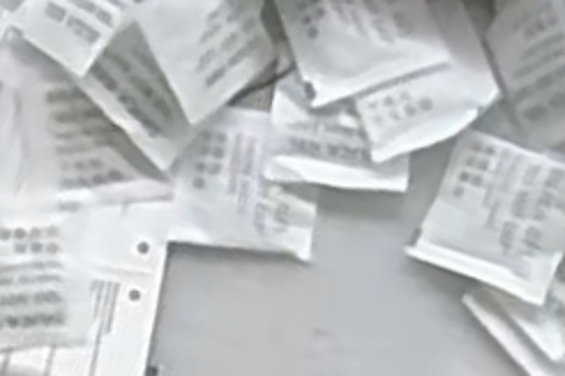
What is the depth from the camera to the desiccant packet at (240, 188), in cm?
40.4
